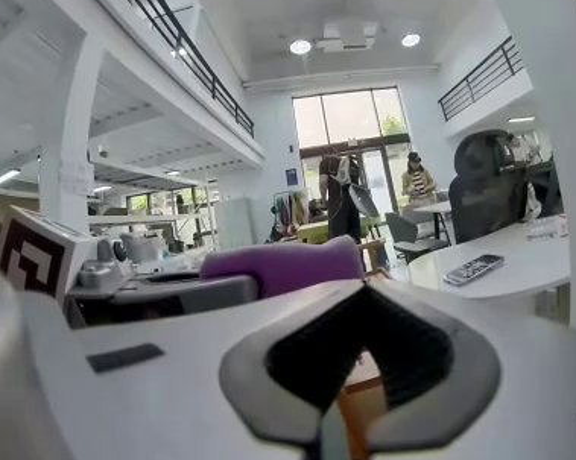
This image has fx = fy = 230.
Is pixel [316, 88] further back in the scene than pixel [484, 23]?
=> yes
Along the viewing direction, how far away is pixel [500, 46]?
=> 1.98 meters
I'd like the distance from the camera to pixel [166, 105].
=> 2.15 meters
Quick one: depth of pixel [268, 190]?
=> 5.43 meters
